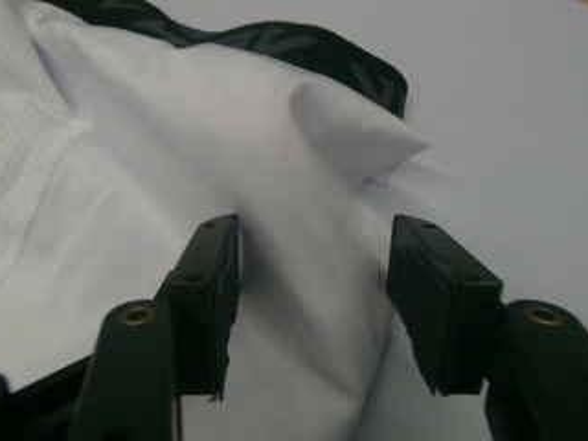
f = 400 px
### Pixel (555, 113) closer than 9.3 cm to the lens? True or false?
false

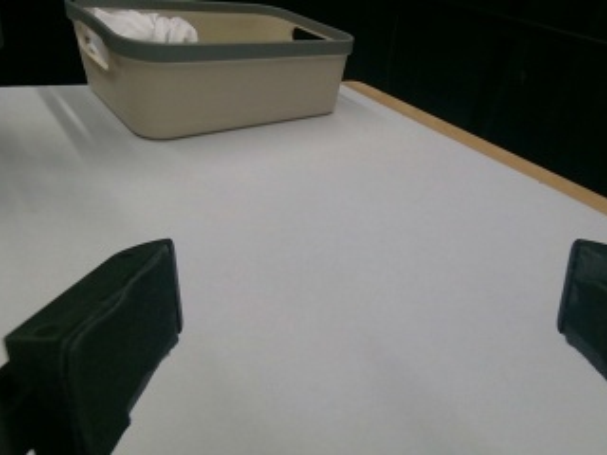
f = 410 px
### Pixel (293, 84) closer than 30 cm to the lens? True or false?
false

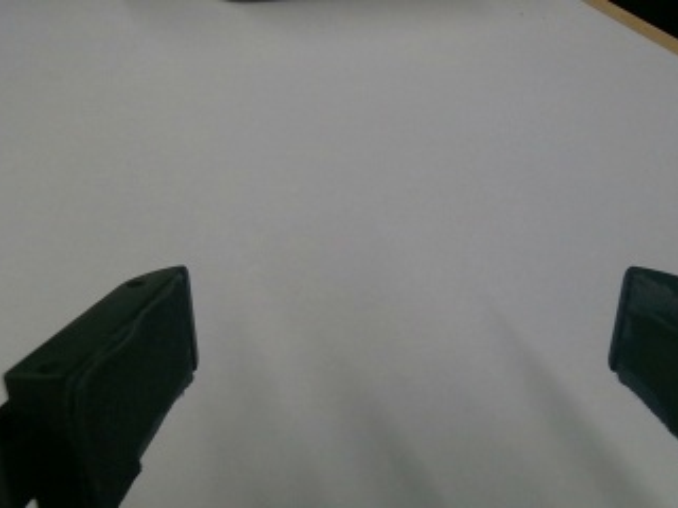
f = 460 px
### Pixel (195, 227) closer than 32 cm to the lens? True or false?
true

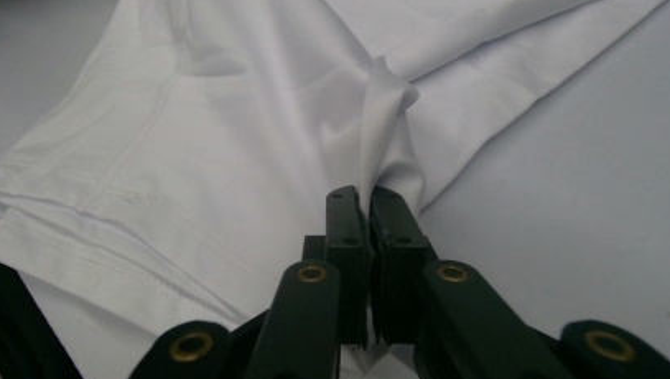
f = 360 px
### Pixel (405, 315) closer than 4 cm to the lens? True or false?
false

